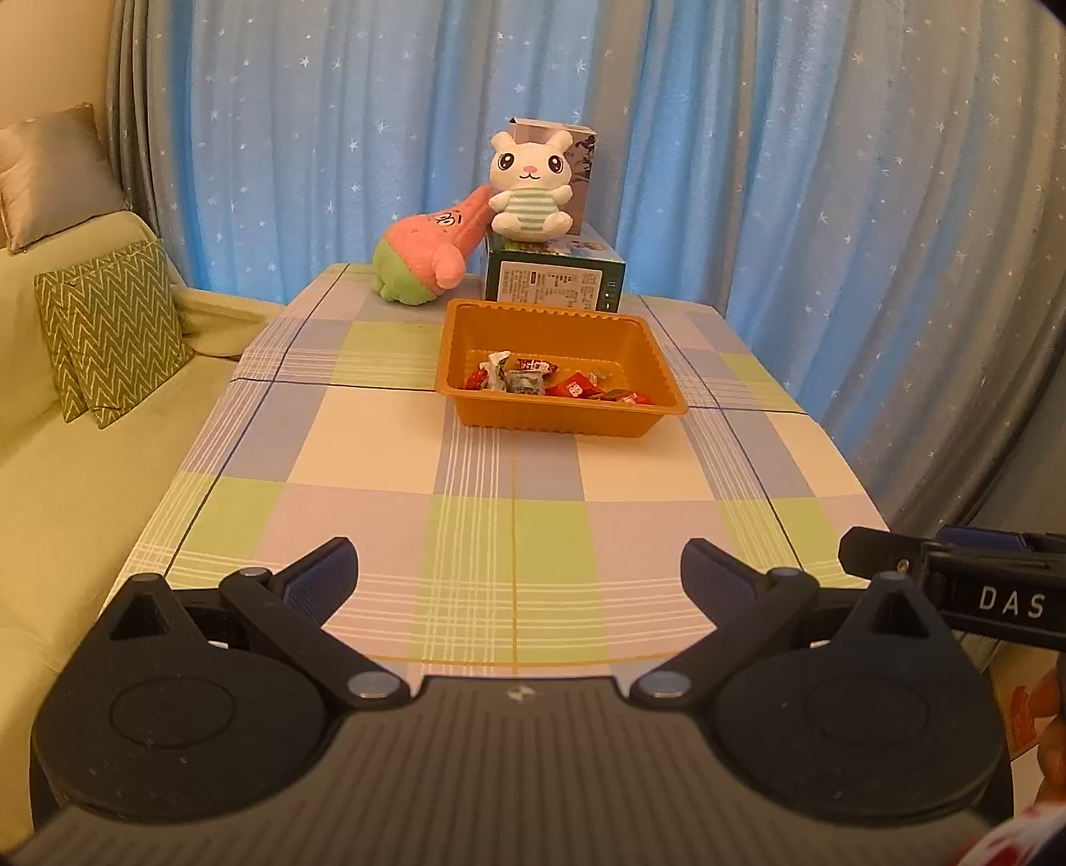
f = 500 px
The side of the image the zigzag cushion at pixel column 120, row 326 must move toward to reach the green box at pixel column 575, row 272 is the right.
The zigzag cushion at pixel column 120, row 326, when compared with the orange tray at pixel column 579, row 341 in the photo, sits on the left.
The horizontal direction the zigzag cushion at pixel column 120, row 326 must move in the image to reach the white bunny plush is right.
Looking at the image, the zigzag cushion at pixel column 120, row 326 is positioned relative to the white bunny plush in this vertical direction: down.
